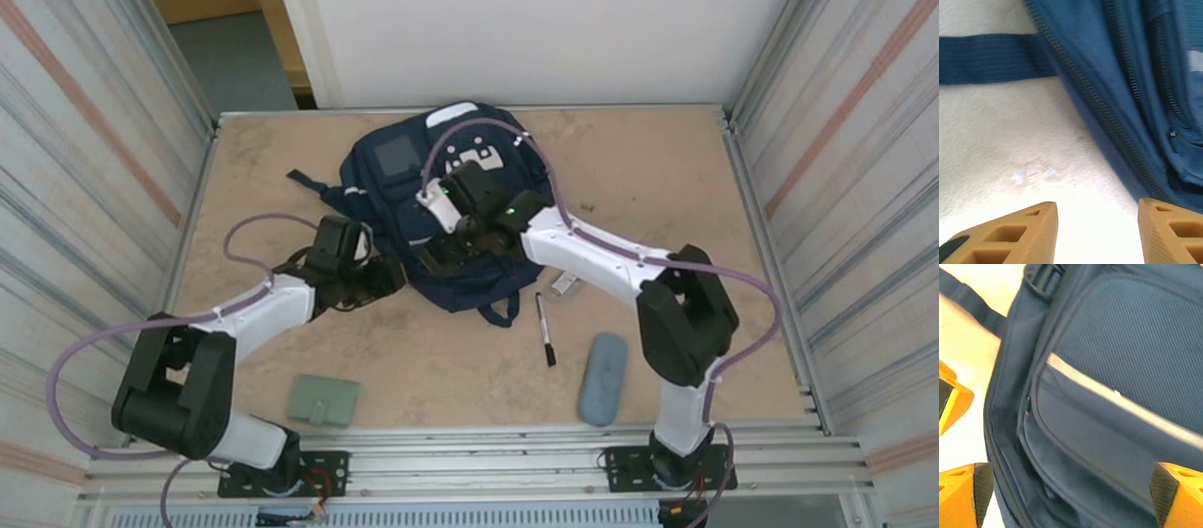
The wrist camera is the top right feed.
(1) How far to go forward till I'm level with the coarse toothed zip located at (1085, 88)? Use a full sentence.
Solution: In the pointing direction, the distance still to close between the jaws and the coarse toothed zip located at (1085, 88) is 1.9cm.
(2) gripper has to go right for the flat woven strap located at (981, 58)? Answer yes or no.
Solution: No
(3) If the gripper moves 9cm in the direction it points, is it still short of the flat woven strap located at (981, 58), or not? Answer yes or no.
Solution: No
